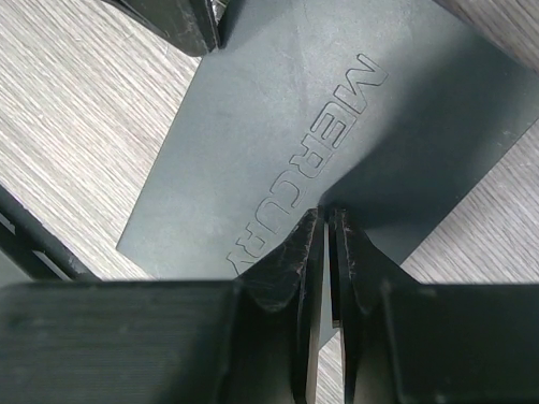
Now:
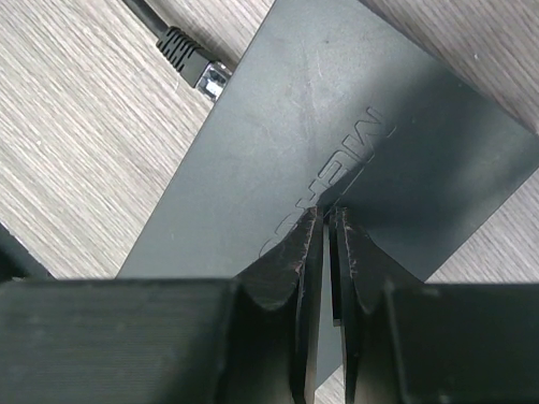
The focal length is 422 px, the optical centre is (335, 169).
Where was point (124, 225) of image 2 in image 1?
[127, 194]
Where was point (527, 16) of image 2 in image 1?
out of view
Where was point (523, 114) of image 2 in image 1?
[524, 59]
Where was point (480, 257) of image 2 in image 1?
[483, 215]
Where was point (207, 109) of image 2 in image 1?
[196, 68]
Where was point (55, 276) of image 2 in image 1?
[69, 248]
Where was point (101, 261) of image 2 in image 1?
[109, 232]
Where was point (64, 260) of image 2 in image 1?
[76, 232]
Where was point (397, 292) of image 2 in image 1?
on the gripper
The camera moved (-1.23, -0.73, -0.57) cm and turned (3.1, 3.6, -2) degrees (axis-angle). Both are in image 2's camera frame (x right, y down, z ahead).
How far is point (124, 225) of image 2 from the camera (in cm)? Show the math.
Match in image 1: (127, 194)
Lens distortion: small
Without the rotation = (127, 194) rotated by (-3.1, -3.6, 2) degrees = (91, 210)
Parallax in x = 91 - 124 = -33 px
Pixels from centre = 91 - 335 = -244 px
Depth = (focal length × move right - pixels from centre × move ahead) / parallax = (422 × (-1.23) - (-244) × (-0.57)) / (-33) = (-519.06 - 139.08) / (-33) = -658.14 / (-33) = 19.9 cm
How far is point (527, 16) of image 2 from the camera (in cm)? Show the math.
Match in image 1: out of view, so can't triangulate
Depth ≈ 14.2 cm
